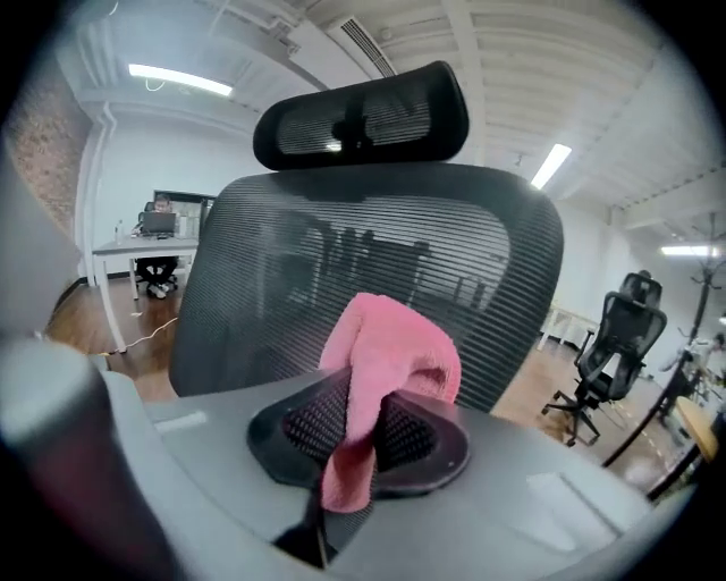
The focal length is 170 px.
| camera-nearest of the pink cloth at (391,351) and the point at (214,219) | The pink cloth at (391,351). |
| the point at (330,417) z distance from camera | 8 cm. |
| the point at (346,421) range from camera | 9 cm. |
| camera range to the point at (261,389) | 6 cm. |
| the point at (331,410) observed depth | 8 cm. |
| line length the point at (330,417) to the pink cloth at (391,351) | 5 cm. |
| the point at (404,405) distance from the point at (346,421) | 4 cm. |
| the point at (373,389) camera distance | 9 cm. |
